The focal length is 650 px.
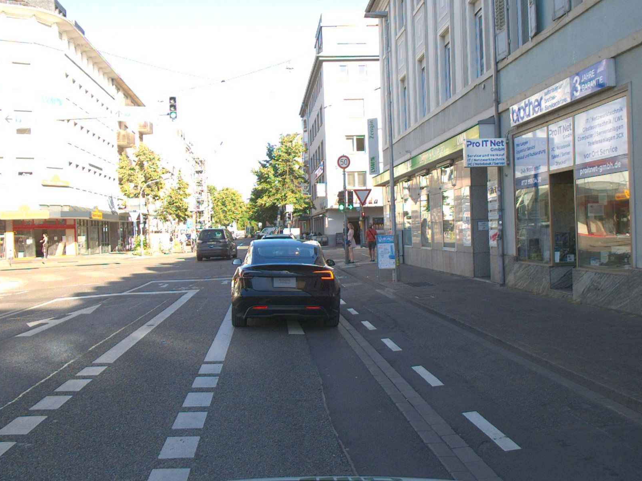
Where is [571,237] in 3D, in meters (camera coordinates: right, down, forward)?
(5.39, -0.06, 13.96)

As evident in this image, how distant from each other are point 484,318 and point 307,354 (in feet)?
10.9

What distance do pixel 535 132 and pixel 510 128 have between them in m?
1.33

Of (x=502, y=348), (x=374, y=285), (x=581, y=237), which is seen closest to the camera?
(x=502, y=348)

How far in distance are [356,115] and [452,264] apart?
40.2 m

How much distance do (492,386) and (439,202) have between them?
1473 centimetres

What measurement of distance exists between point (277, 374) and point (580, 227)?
9.77m

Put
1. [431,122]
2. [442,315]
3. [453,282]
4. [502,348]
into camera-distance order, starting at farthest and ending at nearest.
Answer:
[431,122], [453,282], [442,315], [502,348]

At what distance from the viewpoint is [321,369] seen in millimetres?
7639

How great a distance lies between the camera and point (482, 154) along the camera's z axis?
14731 mm

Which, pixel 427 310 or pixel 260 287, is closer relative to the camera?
pixel 260 287

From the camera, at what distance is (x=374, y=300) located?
583 inches

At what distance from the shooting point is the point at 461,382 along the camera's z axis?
6.61m

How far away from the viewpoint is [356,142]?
207ft

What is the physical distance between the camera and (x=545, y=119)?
12859mm

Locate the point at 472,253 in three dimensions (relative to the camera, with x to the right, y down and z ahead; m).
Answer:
(4.12, 0.33, 17.66)

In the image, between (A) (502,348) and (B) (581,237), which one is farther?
(B) (581,237)

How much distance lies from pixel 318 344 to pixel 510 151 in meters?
7.69

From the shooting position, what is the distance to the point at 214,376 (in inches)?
282

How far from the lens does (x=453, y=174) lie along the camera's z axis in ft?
62.3

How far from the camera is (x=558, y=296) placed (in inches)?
496

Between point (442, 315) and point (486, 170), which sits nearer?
point (442, 315)

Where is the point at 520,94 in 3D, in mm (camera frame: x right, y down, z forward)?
(4314, -3022, 14046)
